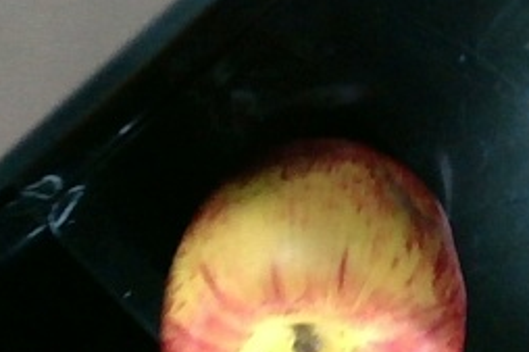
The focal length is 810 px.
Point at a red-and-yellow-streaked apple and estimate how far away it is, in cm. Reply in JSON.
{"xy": [315, 307], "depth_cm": 16.0}
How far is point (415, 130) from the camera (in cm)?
22.1
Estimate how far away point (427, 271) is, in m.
0.166
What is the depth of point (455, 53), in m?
0.215
